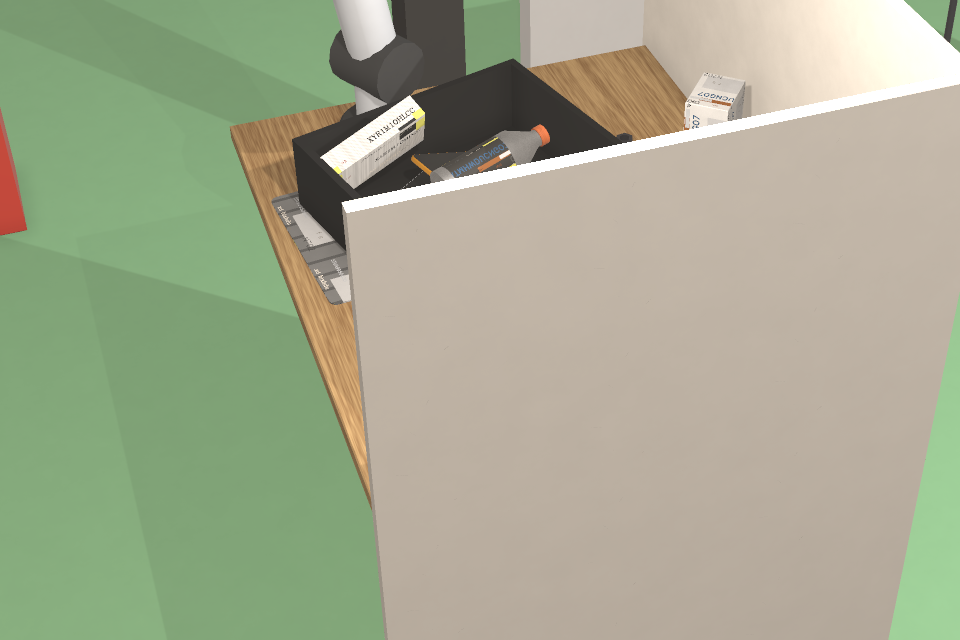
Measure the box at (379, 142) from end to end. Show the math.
Physical size ~ 16.3 cm
Edge pixels: (337, 172), (424, 112)
Size in the image = sqrt((424 - 337)**2 + (172 - 112)**2) = 106 px
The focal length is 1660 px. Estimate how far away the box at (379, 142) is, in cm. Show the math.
Distance from the camera = focal length * physical size / size in the image = 1660 * 16.3 / 106 = 255.3 cm
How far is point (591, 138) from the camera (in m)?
2.507
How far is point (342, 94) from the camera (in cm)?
446.9
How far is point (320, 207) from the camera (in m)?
2.493
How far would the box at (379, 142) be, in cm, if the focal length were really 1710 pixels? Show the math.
Distance from the camera = focal length * physical size / size in the image = 1710 * 16.3 / 106 = 263.0 cm
